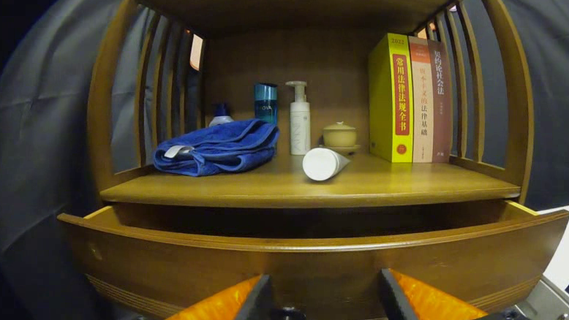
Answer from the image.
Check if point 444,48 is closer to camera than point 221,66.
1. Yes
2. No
1.
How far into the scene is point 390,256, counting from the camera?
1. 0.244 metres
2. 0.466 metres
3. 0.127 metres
3.
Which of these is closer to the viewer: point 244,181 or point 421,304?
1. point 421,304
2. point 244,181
1.
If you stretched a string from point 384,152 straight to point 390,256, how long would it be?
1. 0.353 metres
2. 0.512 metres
1.
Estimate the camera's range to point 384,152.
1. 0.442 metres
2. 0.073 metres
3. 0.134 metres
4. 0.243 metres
1.
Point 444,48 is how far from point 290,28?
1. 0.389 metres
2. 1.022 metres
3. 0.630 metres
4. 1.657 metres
1.
